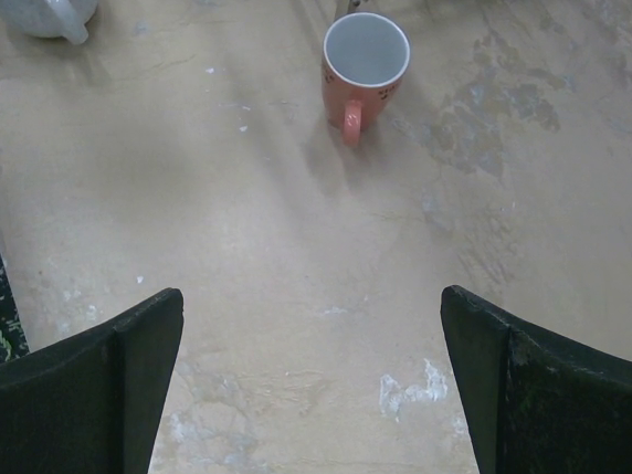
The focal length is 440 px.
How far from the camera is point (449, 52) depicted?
0.454 metres

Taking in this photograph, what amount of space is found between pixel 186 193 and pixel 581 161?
0.381m

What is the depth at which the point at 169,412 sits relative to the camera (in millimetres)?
330

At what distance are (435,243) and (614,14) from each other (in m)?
0.355

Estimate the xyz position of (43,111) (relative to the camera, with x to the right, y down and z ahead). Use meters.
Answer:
(-0.251, -0.116, 0.398)

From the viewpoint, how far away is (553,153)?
42.7 cm

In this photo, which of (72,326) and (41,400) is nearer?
(41,400)

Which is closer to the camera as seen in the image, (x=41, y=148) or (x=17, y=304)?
(x=17, y=304)

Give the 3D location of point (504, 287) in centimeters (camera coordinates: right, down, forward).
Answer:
(16.7, 4.5, 38.2)

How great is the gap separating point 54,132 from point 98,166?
0.055 meters

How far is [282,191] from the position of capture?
392 mm

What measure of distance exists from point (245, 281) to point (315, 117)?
0.558ft

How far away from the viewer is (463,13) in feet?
1.545

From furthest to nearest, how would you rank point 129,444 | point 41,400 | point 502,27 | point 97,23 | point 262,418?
1. point 502,27
2. point 97,23
3. point 262,418
4. point 129,444
5. point 41,400

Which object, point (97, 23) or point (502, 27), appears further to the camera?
point (502, 27)

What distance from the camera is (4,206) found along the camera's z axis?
36.9cm

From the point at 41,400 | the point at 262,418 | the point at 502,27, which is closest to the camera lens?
the point at 41,400

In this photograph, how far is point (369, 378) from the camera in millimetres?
349

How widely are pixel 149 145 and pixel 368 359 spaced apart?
271 mm

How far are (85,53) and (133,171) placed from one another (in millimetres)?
137

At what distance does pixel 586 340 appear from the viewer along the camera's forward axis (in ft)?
1.224

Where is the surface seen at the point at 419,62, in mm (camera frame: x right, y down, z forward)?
(106, -178, 447)

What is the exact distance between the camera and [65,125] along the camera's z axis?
396 millimetres
